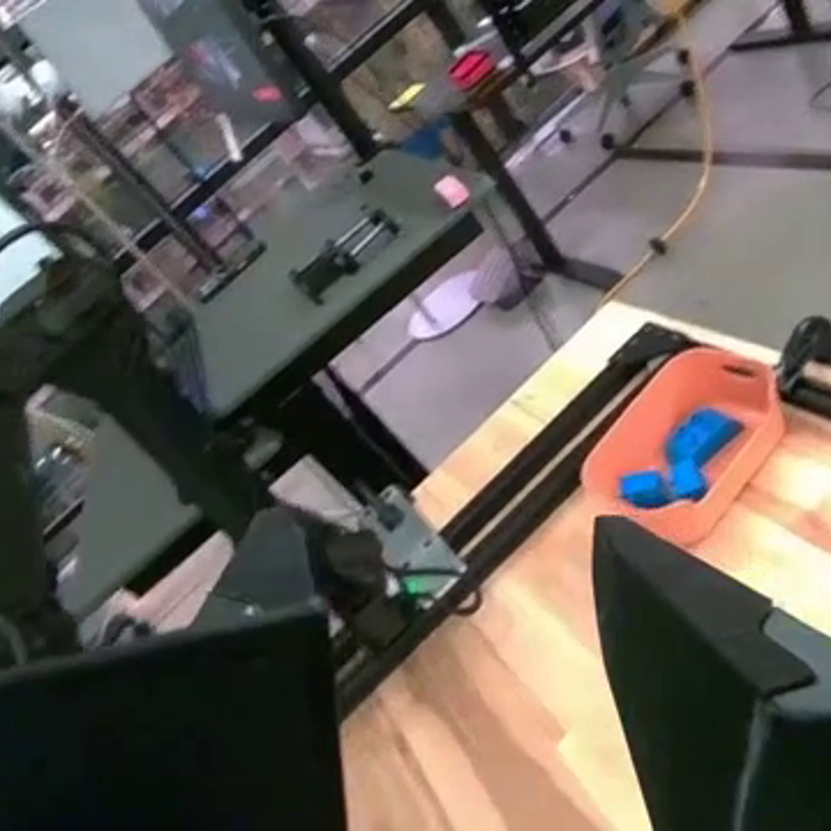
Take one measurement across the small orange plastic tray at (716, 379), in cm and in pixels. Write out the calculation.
Actual size ≈ 11.2 cm
Edge pixels: (635, 399), (744, 484)
Size in the image = √((744 − 635)² + (484 − 399)²) = 138 px
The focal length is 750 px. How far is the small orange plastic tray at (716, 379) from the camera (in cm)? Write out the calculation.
Depth = focal length × actual size ÷ size in the image = 750 × 11.2 ÷ 138 = 60.9 cm
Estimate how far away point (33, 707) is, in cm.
4.6
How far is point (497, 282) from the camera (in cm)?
290.8
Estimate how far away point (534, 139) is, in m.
3.381
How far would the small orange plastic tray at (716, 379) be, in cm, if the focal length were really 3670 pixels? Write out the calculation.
Depth = focal length × actual size ÷ size in the image = 3670 × 11.2 ÷ 138 = 297.9 cm
